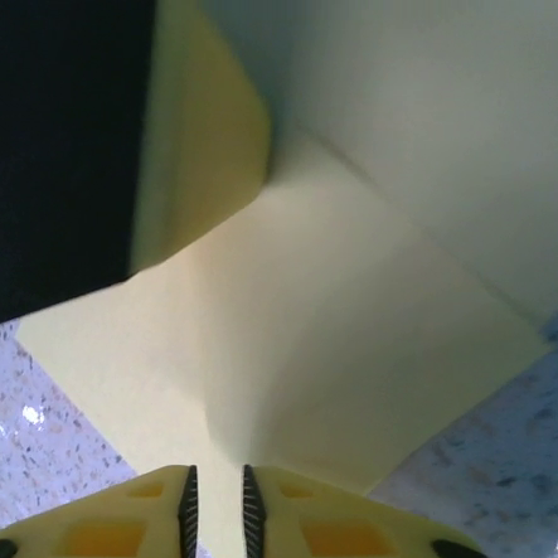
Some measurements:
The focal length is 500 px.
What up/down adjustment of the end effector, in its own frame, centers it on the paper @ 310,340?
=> 2.4 cm up
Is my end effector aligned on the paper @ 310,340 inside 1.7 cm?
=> no
